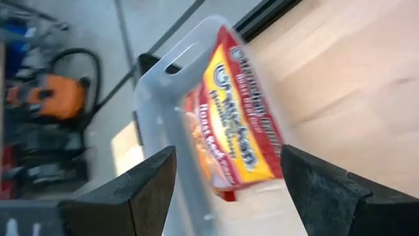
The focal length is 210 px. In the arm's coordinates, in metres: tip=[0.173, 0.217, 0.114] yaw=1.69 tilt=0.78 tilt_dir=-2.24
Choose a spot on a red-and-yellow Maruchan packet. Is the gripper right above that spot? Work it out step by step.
Red-and-yellow Maruchan packet: at (236, 118)
Going straight down, the gripper lands at: (273, 156)
Offset right in the picture ≈ -0.030 m
Offset up in the picture ≈ 0.033 m
Picture right, in the arm's axes = (cos(yaw), sin(yaw)) = (cos(1.69), sin(1.69)) = (-0.119, 0.993)
Picture up, in the arm's axes = (-sin(yaw), cos(yaw)) = (-0.993, -0.119)
Move = offset right × picture right + offset up × picture up = -0.030 × (-0.119, 0.993) + 0.033 × (-0.993, -0.119) = (-0.029, -0.034) m
Goal = tip + move = (0.173, 0.217) + (-0.029, -0.034) = (0.144, 0.183) m
Distance to move = √((-0.029)² + (-0.034)²) = 0.045 m
Lined up (within 0.02 m)? 0.045 ≥ 0.02, so no
